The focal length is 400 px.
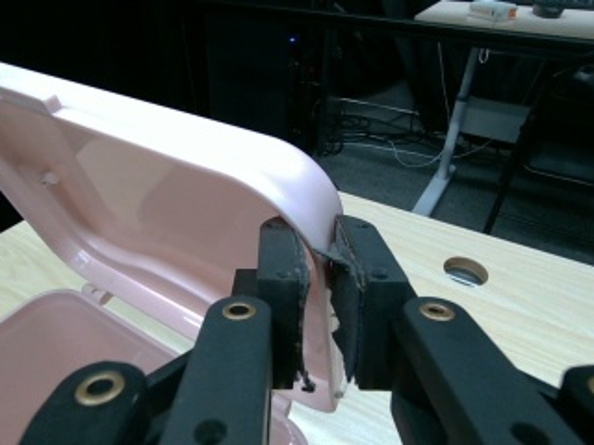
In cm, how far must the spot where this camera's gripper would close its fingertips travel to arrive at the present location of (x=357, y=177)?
176.6

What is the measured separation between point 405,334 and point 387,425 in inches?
12.17

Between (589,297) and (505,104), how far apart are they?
4.150ft

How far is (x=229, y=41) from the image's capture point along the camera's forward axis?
1518 millimetres

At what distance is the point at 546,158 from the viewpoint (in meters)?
1.15

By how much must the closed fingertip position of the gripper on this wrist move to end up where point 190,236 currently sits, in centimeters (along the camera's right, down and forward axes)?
(-5.8, -0.1, 9.1)

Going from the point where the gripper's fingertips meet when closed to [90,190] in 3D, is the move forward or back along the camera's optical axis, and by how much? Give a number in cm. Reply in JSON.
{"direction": "forward", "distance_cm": 10.7}

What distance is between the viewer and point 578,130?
1.10m

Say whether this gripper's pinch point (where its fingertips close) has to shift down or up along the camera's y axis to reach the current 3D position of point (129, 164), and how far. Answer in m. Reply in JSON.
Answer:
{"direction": "up", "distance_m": 0.036}

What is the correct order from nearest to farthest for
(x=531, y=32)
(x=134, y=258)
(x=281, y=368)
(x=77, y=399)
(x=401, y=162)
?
(x=77, y=399) < (x=281, y=368) < (x=134, y=258) < (x=531, y=32) < (x=401, y=162)

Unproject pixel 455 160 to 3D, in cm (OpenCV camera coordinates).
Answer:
(75.3, -29.6, 195.6)

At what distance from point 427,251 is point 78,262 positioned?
398 mm

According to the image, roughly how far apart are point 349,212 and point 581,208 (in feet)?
5.03

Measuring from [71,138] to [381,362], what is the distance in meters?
0.18

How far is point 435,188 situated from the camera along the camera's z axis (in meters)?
1.72

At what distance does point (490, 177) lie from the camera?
1.85 meters

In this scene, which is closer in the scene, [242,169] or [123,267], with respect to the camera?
[242,169]

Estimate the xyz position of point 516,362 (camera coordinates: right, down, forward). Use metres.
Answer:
(0.206, 0.131, 0.386)

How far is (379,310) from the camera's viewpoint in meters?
0.08

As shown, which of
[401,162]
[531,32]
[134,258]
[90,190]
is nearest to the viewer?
[90,190]

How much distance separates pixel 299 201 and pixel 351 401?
30.0 cm

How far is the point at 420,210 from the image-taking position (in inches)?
63.43

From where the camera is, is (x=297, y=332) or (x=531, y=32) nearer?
(x=297, y=332)

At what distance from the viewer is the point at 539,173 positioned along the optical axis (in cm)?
113.1

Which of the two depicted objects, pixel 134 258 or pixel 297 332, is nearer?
pixel 297 332

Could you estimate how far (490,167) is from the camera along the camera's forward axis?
1914 mm

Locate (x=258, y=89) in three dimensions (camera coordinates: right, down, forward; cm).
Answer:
(-15.6, -53.8, 162.6)
